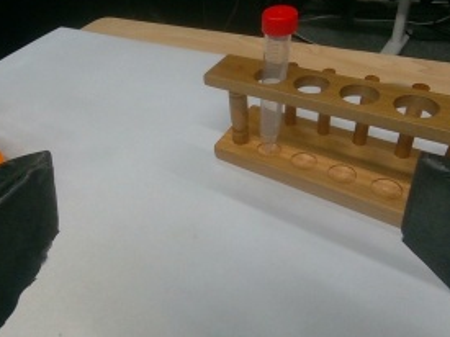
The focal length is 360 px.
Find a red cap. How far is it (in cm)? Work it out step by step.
Position in the image: (280, 15)
Opposite edges: (262, 20), (297, 20)
Size in pixels = 297 - 262 = 35 px
True size ≈ 2.0 cm
Depth = focal length * true size / size in pixels = 360 * 2.0 / 35 = 20.6 cm
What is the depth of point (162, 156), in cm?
33.0
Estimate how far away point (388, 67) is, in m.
0.415
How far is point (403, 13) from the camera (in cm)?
146.9
